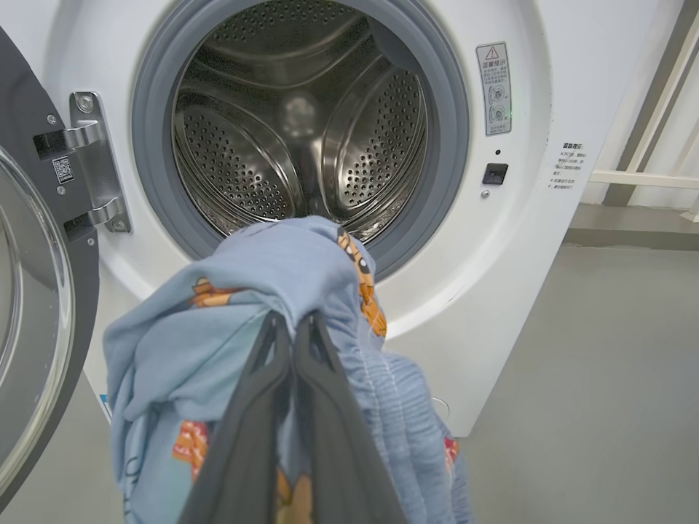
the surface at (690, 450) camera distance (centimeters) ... 63.3
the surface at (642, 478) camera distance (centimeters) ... 58.4
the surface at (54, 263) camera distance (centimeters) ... 18.7
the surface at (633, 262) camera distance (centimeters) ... 118.2
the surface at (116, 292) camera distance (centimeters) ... 36.1
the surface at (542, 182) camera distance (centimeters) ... 36.6
